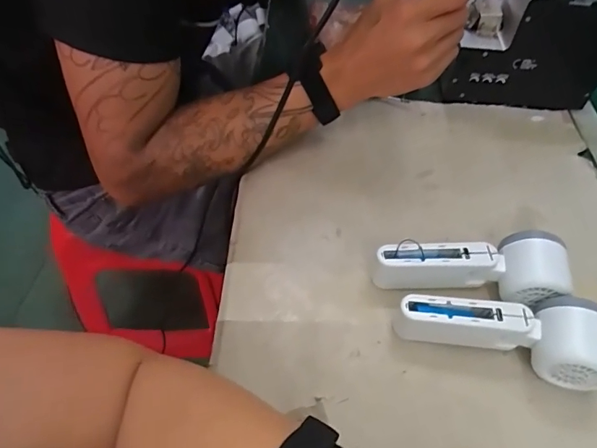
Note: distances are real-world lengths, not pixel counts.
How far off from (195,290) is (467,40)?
2.419 ft

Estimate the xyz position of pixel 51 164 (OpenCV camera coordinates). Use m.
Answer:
(-0.289, -0.071, 0.554)

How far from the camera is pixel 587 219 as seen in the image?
0.44 meters

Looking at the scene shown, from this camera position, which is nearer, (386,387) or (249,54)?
(386,387)

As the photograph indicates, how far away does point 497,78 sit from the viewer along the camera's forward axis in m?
0.51

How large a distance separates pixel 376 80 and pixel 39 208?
1.25 meters

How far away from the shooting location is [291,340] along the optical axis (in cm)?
36.9

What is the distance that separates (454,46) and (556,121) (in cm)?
21.1

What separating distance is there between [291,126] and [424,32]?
15.4 cm

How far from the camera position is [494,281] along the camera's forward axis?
1.270 ft

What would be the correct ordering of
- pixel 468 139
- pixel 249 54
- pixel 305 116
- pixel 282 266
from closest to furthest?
1. pixel 282 266
2. pixel 305 116
3. pixel 468 139
4. pixel 249 54

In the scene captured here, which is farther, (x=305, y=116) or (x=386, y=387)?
(x=305, y=116)

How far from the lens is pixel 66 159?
538 mm

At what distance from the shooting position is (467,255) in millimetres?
376

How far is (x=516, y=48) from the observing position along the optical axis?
477mm

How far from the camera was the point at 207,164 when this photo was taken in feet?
1.48

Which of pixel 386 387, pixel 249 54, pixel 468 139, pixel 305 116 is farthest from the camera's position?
pixel 249 54

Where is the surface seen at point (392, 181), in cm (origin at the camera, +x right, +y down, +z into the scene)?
(10.0, -4.6, 47.3)

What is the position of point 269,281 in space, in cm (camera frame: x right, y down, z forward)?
(-2.4, 5.0, 39.8)

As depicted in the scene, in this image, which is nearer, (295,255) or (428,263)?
(428,263)

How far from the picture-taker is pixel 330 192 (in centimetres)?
45.2

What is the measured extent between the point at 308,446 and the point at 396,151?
0.34 meters

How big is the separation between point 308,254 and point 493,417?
0.20m
